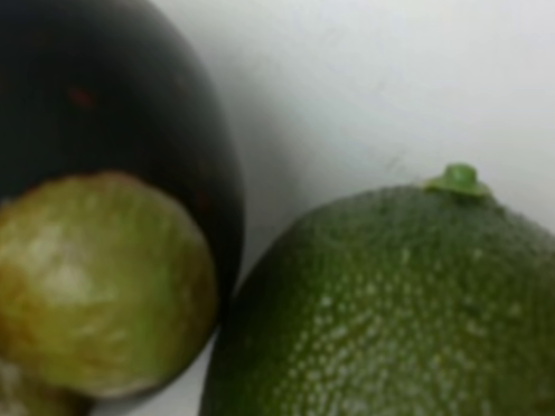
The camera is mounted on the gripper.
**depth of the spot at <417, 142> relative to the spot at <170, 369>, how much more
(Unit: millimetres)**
46 millimetres.

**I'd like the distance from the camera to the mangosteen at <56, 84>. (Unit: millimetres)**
71 millimetres.

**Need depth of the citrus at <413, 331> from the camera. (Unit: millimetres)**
69 millimetres.

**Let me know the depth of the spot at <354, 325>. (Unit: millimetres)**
73 millimetres.

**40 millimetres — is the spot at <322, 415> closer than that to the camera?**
No.

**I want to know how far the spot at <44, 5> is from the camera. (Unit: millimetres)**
74 millimetres.

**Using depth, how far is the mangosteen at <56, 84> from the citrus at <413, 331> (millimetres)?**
45 millimetres.

